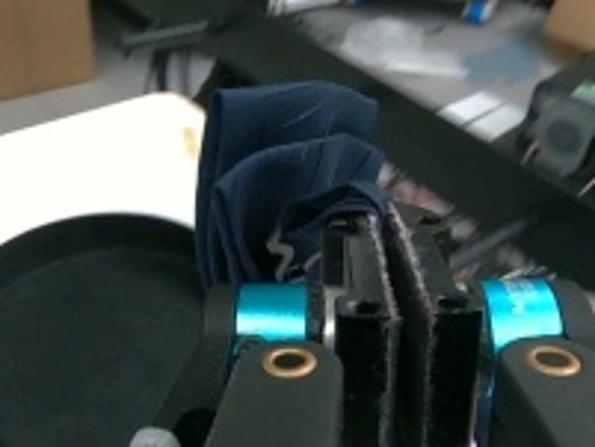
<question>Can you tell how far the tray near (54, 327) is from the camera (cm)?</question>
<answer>35.0 centimetres.</answer>
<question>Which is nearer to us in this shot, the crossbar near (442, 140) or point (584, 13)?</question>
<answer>The crossbar near (442, 140).</answer>
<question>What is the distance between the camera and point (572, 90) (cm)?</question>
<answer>137.3 centimetres.</answer>
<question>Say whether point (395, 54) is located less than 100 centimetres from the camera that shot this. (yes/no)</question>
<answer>No.</answer>
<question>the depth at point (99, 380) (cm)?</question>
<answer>32.5 centimetres.</answer>
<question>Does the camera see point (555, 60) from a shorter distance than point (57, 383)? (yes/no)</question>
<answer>No.</answer>
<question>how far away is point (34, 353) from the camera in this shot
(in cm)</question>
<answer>33.5 centimetres.</answer>
